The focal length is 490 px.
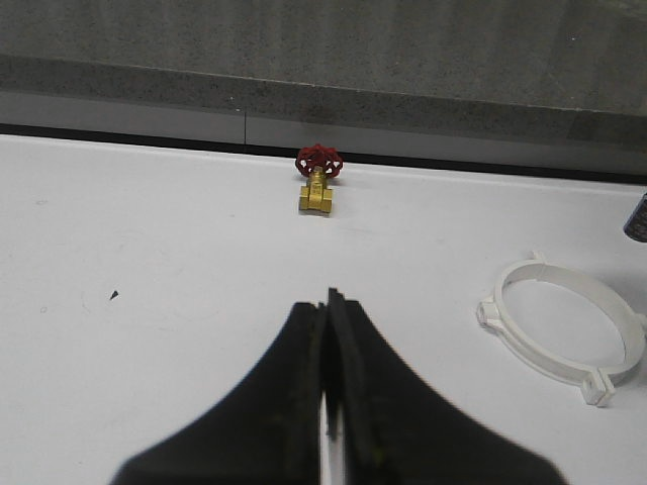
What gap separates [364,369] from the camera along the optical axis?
0.09m

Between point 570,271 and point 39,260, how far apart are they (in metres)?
0.48

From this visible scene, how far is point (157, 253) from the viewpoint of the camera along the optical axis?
0.45m

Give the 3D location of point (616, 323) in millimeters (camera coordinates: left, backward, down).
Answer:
(-258, -441, 92)

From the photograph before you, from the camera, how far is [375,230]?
1.673 ft

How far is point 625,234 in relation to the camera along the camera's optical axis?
0.54 m

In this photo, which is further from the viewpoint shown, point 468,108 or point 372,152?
point 372,152

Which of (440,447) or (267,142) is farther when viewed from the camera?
(267,142)

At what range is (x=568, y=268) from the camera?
0.47 meters

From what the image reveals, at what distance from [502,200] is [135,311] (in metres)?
0.41

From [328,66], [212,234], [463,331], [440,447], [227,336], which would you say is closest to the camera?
[440,447]

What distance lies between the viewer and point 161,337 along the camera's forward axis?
38.4 centimetres

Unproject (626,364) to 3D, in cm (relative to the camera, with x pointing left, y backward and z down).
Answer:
(-23.8, -39.5, 11.4)

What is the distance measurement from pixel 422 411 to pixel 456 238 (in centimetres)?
45.7

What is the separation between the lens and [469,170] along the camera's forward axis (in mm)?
617

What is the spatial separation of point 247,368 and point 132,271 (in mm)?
143

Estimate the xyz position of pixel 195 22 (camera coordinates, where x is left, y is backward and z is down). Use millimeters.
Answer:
(166, -644, -255)

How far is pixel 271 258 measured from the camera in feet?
1.52

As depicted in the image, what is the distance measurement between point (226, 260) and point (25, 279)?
0.16 m

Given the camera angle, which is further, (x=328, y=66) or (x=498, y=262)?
(x=328, y=66)

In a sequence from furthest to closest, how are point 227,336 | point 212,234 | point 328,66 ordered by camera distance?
1. point 328,66
2. point 212,234
3. point 227,336

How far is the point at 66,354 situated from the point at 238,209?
0.21m

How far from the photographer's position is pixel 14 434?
31.7 cm
